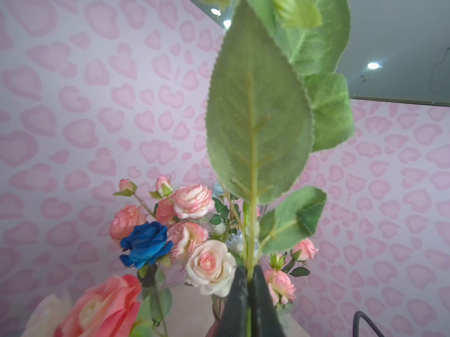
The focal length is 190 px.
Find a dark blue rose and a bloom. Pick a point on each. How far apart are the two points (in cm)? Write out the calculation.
Dark blue rose: at (146, 242), depth ≈ 27.9 cm
Bloom: at (210, 267), depth ≈ 29.2 cm
Offset in the image plane ≈ 10.0 cm
Depth offset = 29.2 - 27.9 = 1.3 cm
Total distance = sqrt(offset in the image plane^2 + depth offset^2) = sqrt(10.0^2 + 1.3^2) = 10.1 cm
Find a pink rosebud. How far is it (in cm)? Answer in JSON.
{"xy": [278, 280], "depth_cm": 33.7}
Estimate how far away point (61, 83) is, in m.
0.43
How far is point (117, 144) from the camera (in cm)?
54.0
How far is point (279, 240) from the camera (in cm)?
8.9
